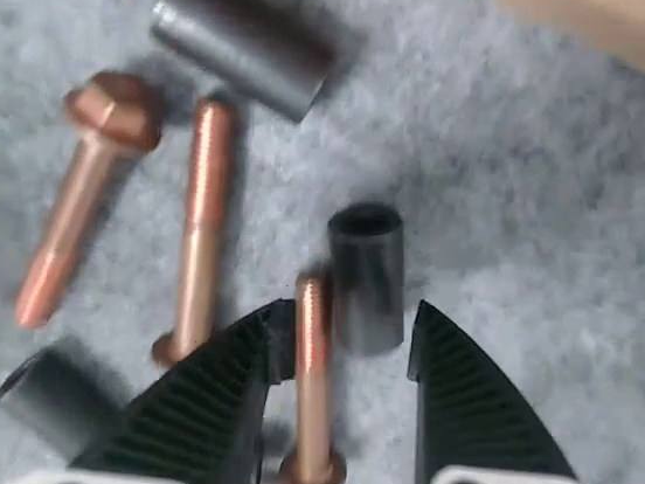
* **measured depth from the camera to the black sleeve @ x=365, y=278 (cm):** 12
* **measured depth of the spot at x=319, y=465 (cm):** 16
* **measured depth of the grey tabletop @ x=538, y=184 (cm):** 13
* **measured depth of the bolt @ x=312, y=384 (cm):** 15
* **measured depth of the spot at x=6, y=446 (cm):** 18
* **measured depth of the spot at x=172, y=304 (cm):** 15
